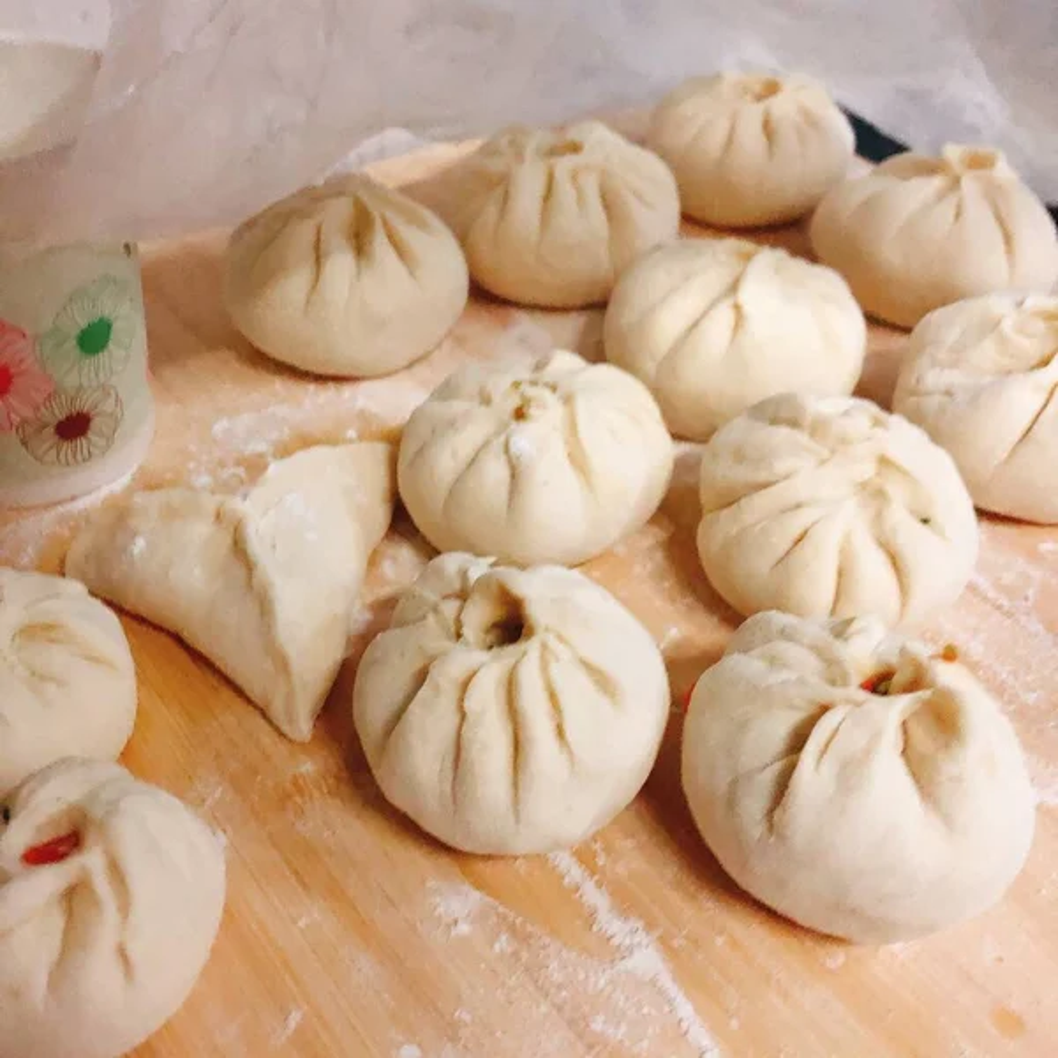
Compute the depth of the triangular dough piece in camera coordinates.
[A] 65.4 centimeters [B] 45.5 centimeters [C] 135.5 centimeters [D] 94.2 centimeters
B
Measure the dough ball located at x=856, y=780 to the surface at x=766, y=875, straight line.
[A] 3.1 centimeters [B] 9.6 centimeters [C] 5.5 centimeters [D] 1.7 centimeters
A
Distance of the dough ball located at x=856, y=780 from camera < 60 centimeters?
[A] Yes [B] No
A
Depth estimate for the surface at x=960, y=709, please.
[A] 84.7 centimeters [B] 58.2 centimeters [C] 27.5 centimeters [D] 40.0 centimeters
D
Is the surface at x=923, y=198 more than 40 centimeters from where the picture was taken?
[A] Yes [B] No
A
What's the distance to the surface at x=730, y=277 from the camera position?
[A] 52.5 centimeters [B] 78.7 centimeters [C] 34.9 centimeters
A
